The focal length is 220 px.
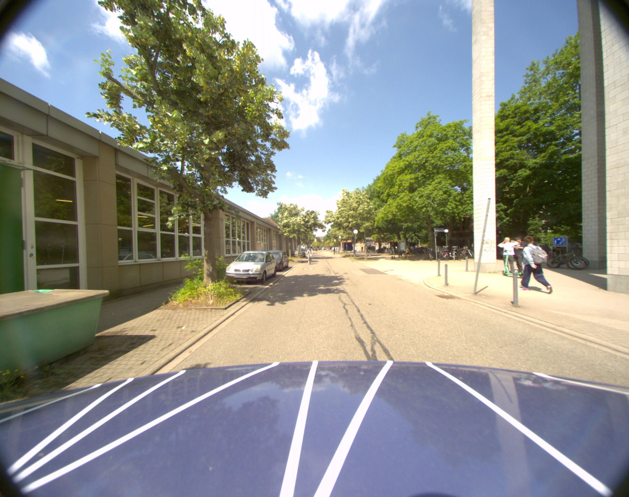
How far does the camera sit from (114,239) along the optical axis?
6714mm

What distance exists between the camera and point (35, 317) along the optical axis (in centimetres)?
285

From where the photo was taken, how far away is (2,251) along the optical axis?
468cm

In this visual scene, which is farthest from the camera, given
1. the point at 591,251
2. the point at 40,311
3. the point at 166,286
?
the point at 591,251

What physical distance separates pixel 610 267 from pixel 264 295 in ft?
35.0

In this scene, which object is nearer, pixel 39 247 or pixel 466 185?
pixel 39 247

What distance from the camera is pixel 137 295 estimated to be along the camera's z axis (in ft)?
26.3

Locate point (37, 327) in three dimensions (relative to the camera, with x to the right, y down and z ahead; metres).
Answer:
(-3.33, 0.91, 2.64)

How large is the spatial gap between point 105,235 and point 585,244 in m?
20.8

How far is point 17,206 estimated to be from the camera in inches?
195

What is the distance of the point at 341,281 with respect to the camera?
10.9 m

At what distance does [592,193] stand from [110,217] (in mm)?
20746

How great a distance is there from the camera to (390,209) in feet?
69.6

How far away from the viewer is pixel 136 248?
26.6 feet

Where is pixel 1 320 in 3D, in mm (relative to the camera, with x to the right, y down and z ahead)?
(-3822, 845, 2684)

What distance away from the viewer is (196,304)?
6129mm

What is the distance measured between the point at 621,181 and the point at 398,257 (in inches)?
819

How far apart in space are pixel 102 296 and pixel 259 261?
6.76m

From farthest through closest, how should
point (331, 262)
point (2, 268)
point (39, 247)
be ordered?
point (331, 262) → point (39, 247) → point (2, 268)

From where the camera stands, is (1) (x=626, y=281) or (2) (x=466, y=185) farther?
(2) (x=466, y=185)

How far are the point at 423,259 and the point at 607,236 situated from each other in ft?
52.2

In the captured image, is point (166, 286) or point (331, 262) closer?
point (166, 286)

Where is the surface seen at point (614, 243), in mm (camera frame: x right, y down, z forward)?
(8375, -206, 6196)
